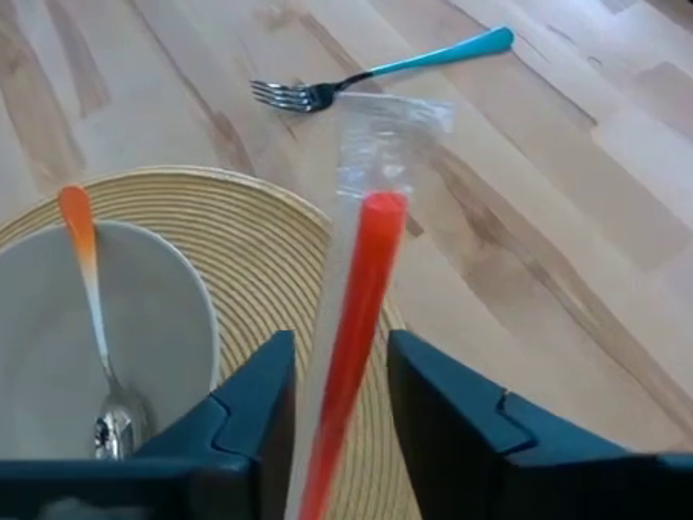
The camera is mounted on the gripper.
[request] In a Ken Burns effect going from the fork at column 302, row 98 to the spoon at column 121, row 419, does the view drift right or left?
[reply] Left.
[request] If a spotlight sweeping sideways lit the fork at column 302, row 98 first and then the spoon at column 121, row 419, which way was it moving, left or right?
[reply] Left.
